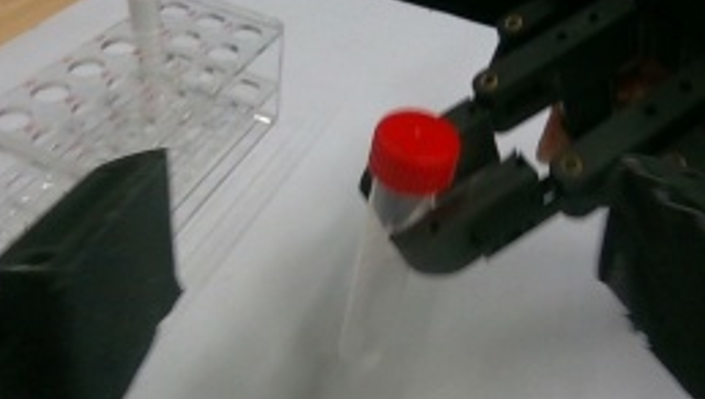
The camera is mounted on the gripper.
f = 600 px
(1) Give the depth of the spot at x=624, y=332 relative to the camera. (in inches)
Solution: 11.9
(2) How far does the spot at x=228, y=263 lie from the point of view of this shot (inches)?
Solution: 11.9
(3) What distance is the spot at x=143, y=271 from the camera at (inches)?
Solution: 3.5
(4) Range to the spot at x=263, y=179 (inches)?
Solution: 13.7
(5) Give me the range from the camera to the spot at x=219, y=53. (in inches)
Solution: 12.4
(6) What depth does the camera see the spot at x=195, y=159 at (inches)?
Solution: 13.6
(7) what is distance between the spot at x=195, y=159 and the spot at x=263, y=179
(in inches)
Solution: 1.6
